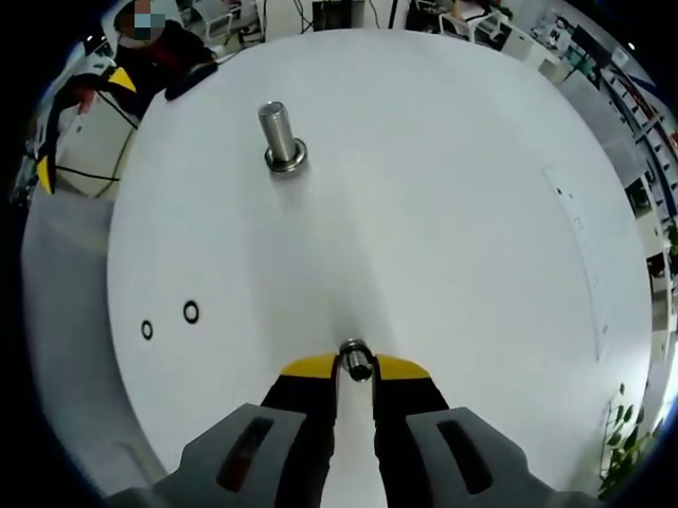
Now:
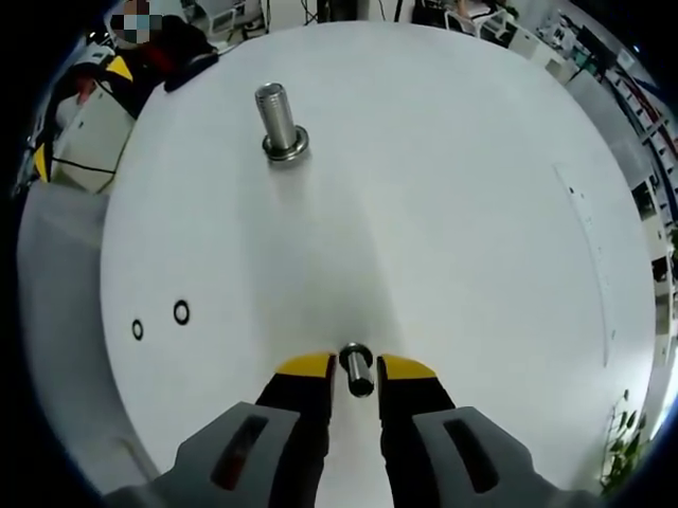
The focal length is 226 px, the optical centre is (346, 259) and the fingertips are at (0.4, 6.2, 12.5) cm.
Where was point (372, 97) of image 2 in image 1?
[368, 106]
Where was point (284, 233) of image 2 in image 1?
[285, 240]
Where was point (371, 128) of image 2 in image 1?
[366, 138]
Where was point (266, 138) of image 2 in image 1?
[268, 150]
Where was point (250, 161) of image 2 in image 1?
[252, 171]
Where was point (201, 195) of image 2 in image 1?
[207, 203]
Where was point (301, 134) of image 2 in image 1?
[300, 147]
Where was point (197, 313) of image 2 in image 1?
[206, 313]
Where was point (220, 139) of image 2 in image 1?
[224, 149]
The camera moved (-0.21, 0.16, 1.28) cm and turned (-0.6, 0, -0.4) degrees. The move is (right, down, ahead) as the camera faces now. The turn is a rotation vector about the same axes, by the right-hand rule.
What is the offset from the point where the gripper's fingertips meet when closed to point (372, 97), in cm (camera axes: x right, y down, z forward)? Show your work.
In image 1: (368, 106)
Lens distortion: too large to triangulate
Depth by eye ≈ 18.5 cm
Right of the camera ≈ 2.7 cm
Down from the camera ≈ -16.5 cm
Offset = (right, down, depth) − fingertips = (2.7, -16.5, 18.5) − (0.4, 6.2, 12.5) = (2.3, -22.7, 6.0) cm
Would the fingertips close on that exact spot? no
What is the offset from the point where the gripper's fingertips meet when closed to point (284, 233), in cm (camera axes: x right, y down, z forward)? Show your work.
In image 1: (285, 240)
Lens distortion: small
Without the rotation = (285, 240) rotated by (0.6, 0, 0.4) degrees = (285, 237)
Parallax in y = 237 − 233 = 4 px, too small to triangulate
Depth by eye ≈ 14.9 cm
Right of the camera = (x − centre x) × depth ÷ focal length = (284 − 346) × 14.9 ÷ 226 = -4.1 cm
Down from the camera = (y − centre y) × depth ÷ focal length = (233 − 259) × 14.9 ÷ 226 = -1.7 cm
Offset = (right, down, depth) − fingertips = (-4.1, -1.7, 14.9) − (0.4, 6.2, 12.5) = (-4.5, -7.9, 2.4) cm
Would the fingertips close on that exact spot? no
